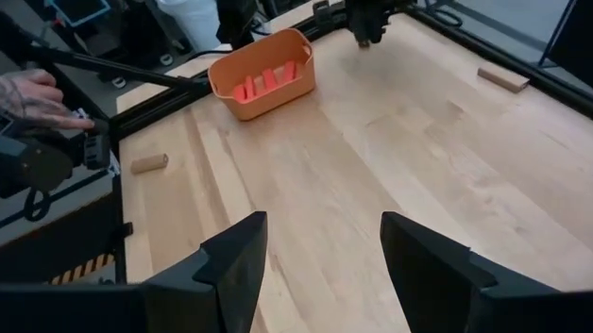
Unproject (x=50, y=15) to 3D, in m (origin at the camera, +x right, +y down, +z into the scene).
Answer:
(-1.739, -1.068, 2.165)

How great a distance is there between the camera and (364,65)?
628mm

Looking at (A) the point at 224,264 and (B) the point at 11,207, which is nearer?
(A) the point at 224,264

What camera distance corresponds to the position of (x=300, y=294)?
0.39m

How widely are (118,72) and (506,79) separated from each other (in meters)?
0.71

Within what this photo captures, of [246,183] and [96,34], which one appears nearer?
[246,183]

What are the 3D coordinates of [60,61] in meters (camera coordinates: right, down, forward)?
(-0.424, -0.189, 0.549)

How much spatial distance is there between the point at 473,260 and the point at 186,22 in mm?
2449

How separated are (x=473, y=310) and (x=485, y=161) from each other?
0.44m

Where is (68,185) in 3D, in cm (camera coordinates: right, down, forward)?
(-153.3, 12.7, 204.3)

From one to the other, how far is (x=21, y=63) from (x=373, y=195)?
2.064 feet

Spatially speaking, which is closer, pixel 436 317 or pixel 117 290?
pixel 117 290

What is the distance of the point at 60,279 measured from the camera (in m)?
1.60

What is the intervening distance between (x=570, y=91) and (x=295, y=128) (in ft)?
1.41

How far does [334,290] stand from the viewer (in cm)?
38.7

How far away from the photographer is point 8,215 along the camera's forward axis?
203.6cm

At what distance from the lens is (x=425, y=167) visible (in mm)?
454

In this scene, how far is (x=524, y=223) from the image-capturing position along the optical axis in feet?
1.22

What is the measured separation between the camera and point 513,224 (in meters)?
0.37

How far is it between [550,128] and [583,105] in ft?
0.18

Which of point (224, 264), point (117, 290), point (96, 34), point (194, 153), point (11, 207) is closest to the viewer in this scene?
point (117, 290)

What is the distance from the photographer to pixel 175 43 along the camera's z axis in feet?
8.81

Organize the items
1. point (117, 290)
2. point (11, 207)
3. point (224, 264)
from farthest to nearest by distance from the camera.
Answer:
point (11, 207), point (224, 264), point (117, 290)
